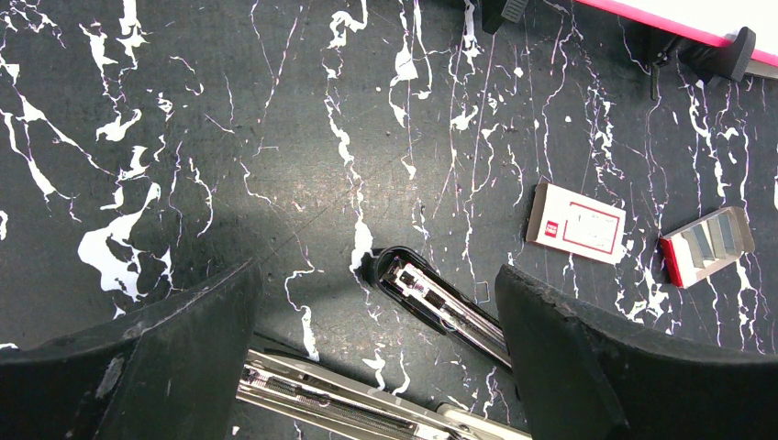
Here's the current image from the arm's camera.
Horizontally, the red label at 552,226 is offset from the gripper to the right.
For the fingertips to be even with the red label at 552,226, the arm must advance 7.9 centimetres.
